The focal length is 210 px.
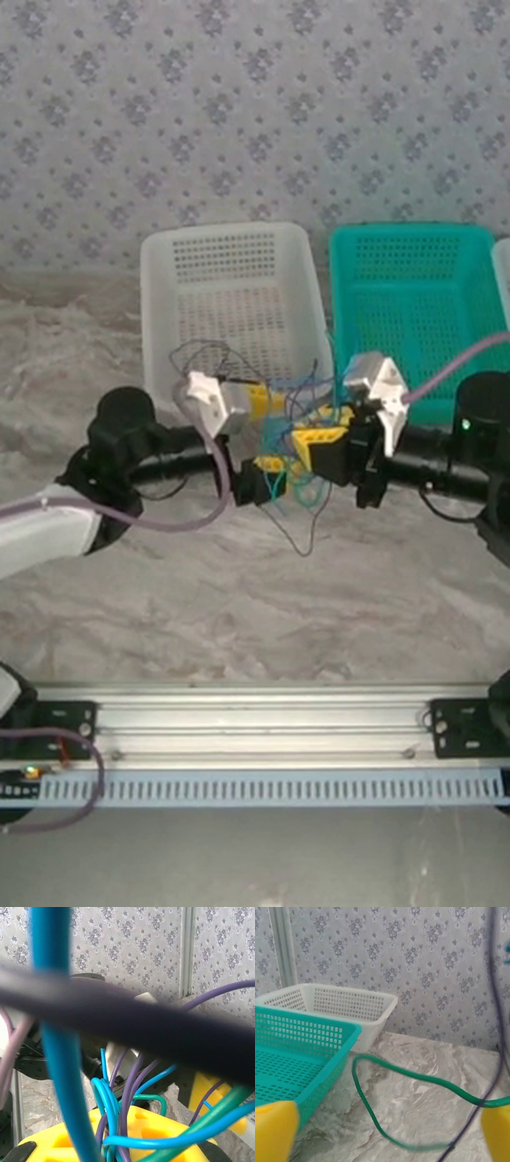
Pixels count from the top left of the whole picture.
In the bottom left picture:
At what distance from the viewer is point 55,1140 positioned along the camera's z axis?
63 millimetres

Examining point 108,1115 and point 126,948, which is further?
point 126,948

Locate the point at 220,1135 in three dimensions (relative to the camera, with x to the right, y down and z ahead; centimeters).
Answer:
(17.8, 19.4, 41.7)

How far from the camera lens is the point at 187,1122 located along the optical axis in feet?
1.455

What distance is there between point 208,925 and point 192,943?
9.6 cm

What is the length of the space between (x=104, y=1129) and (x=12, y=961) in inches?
26.25

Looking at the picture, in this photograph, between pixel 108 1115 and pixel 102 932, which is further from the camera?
pixel 102 932

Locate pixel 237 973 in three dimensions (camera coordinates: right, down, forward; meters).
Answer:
(0.346, -0.192, 0.697)

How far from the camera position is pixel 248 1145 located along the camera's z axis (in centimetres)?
39.4

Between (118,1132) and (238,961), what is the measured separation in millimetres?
744

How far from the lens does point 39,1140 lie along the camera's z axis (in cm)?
6.3

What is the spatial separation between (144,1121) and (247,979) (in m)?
0.721

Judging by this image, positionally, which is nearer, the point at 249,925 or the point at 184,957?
the point at 249,925

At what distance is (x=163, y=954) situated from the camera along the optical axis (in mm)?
817

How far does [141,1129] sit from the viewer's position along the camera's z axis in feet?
0.236

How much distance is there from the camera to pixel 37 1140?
2.49 inches

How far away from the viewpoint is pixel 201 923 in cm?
75.4
